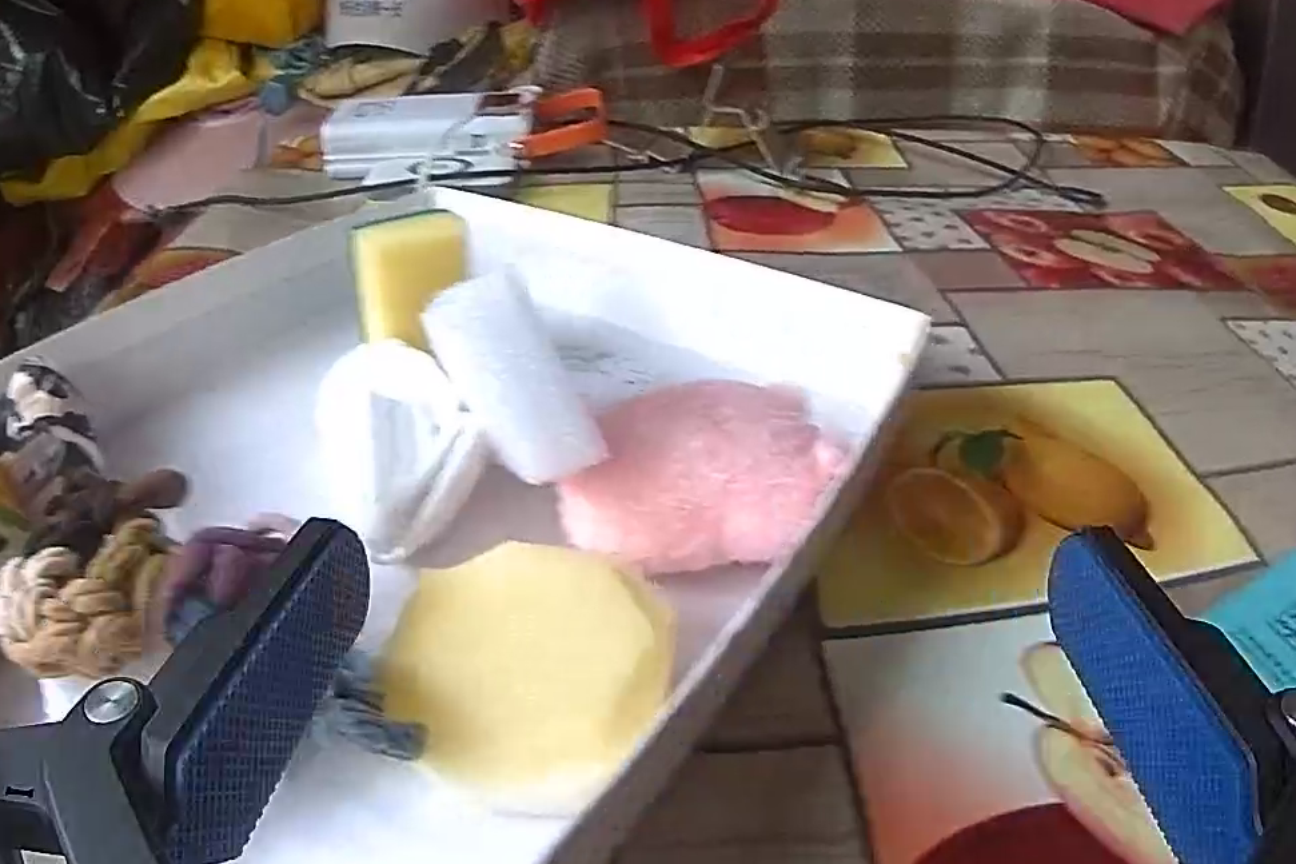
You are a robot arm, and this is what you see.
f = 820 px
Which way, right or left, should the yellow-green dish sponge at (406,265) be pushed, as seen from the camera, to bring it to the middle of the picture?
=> right
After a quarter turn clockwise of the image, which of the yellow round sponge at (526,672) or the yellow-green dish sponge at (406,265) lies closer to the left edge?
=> the yellow round sponge
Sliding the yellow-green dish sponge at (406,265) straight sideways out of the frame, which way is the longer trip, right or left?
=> right
